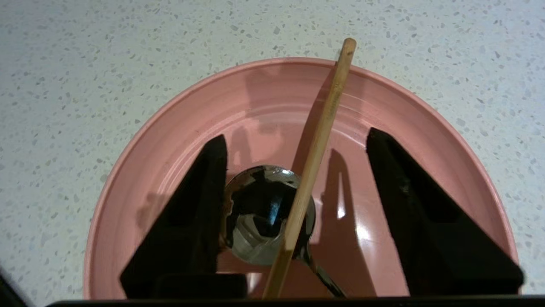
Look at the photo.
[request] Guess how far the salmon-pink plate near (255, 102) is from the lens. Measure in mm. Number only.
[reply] 160
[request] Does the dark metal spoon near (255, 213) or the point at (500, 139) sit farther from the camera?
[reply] point at (500, 139)
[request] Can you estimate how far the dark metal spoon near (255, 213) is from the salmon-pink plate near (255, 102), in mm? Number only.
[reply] 66
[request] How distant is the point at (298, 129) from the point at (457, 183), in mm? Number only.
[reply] 85
